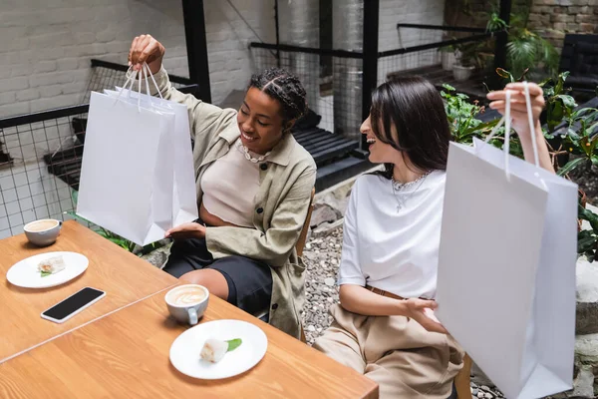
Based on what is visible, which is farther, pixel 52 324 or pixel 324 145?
pixel 324 145

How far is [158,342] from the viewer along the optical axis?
1.05 meters

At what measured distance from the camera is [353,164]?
3.74 meters

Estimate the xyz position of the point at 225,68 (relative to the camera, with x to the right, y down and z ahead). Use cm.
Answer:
(-61, -109, 447)

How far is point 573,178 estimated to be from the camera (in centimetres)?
316

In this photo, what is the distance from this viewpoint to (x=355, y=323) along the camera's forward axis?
4.43 ft

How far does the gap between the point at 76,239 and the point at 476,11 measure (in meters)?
6.10

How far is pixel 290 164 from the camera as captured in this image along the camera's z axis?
1.61m

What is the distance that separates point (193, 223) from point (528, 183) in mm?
1074

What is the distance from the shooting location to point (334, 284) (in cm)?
272

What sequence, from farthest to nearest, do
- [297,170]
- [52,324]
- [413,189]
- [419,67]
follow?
[419,67] > [297,170] > [413,189] > [52,324]

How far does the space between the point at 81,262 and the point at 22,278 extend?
0.44ft

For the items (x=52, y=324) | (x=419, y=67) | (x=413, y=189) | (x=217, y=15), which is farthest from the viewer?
(x=419, y=67)

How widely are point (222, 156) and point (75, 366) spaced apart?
0.87 metres

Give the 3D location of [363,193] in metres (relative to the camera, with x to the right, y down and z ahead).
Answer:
(0.17, -0.02, 1.40)

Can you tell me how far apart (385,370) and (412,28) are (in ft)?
17.2

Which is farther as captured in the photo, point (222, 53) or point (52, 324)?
point (222, 53)

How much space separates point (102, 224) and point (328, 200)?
2095 millimetres

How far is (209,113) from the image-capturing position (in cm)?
182

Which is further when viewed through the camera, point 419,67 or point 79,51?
point 419,67

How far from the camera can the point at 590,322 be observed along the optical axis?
1.88 metres

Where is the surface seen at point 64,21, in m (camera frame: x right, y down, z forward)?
(-1.57, -1.19, 3.60)

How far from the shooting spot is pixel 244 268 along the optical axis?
1.57 meters
